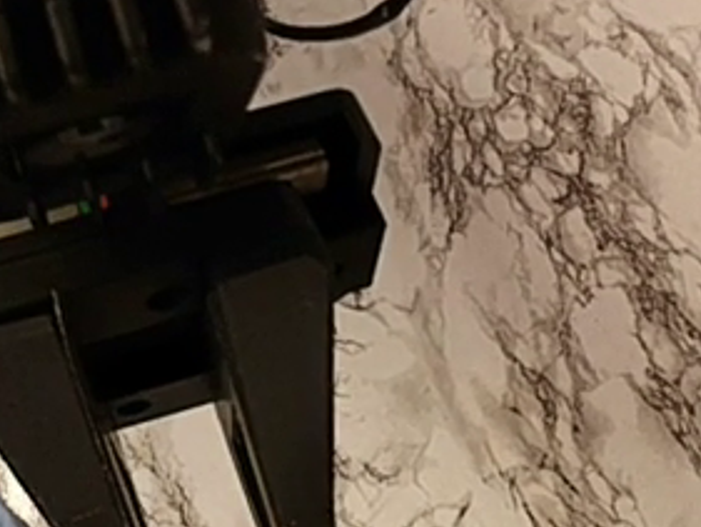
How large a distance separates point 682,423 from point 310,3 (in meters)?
0.396

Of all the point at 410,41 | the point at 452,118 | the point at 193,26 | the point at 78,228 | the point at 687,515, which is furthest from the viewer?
the point at 410,41

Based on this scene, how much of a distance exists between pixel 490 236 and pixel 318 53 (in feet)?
0.613

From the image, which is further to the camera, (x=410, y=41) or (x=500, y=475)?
(x=410, y=41)

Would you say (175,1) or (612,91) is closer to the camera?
(175,1)

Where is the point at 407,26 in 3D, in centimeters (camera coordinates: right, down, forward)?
(4.4, -17.3, 61.6)

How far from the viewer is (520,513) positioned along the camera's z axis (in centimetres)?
44.1

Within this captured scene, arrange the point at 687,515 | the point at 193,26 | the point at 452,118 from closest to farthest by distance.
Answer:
the point at 193,26 < the point at 687,515 < the point at 452,118

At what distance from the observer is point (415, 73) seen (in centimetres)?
59.3

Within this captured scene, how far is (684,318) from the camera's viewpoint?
1.637 ft

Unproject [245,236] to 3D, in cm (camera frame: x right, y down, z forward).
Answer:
(-1.7, -0.4, 14.0)

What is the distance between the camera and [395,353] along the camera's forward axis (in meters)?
0.487

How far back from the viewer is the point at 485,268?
1.691ft

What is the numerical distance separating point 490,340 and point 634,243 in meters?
0.118

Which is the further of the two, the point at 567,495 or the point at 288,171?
the point at 567,495

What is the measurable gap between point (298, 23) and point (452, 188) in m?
0.181

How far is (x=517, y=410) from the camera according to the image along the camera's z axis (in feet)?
1.543

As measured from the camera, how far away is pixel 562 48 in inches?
23.89

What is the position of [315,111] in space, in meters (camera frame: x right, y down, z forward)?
(-0.006, -0.028, 0.155)

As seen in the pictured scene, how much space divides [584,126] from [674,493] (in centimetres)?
25.3

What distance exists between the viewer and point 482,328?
0.496 metres

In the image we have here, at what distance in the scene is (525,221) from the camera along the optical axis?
0.532 meters

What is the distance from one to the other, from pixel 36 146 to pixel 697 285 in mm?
499
